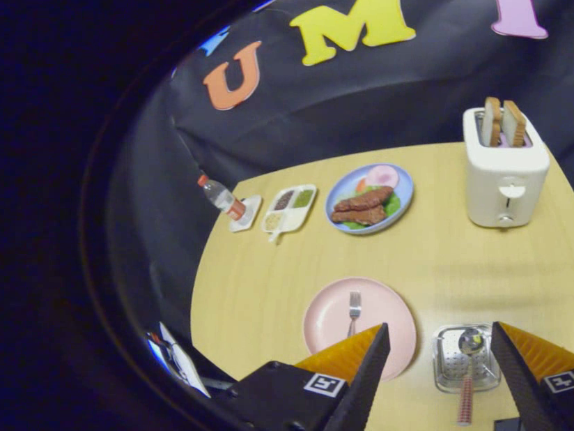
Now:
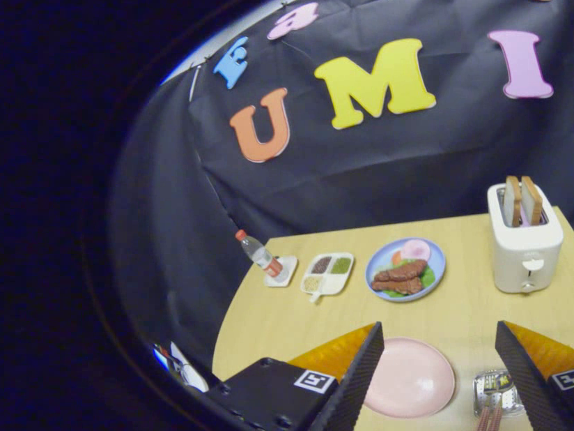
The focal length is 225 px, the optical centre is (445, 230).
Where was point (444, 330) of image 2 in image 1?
[407, 267]
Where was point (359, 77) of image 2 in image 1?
[335, 19]
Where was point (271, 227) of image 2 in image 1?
[239, 171]
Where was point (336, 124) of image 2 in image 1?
[306, 61]
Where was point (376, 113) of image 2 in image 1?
[350, 47]
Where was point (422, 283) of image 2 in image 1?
[385, 212]
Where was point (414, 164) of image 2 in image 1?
[387, 93]
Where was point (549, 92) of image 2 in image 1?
[543, 35]
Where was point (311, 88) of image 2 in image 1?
[285, 36]
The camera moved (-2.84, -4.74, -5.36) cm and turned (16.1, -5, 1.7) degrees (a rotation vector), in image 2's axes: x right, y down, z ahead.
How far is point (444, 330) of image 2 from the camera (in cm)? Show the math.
Same point in image 1: (407, 267)
Lens distortion: too large to triangulate
Depth ~ 40.5 cm
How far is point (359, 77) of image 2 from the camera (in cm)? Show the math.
Same point in image 1: (335, 19)
Lens distortion: too large to triangulate
Depth ~ 47.4 cm
